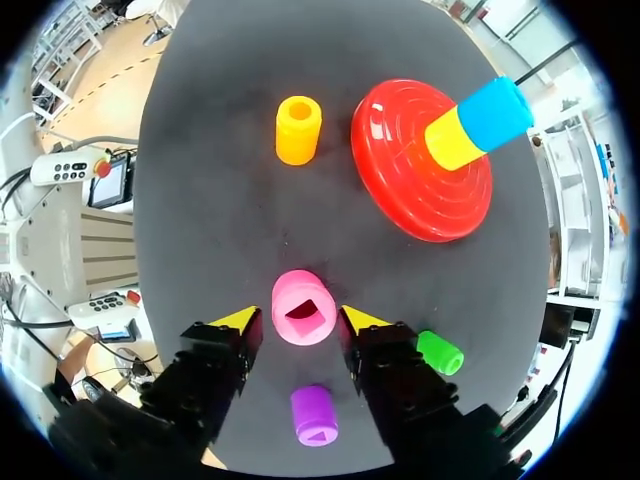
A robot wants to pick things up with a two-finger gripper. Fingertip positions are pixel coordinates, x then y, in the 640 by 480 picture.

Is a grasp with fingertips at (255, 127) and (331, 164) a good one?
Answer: Yes

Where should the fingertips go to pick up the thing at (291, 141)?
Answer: [[263, 133], [330, 139]]

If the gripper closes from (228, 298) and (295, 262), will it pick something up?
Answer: No

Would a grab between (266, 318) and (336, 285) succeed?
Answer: Yes

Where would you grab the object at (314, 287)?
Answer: [[259, 309], [340, 291]]

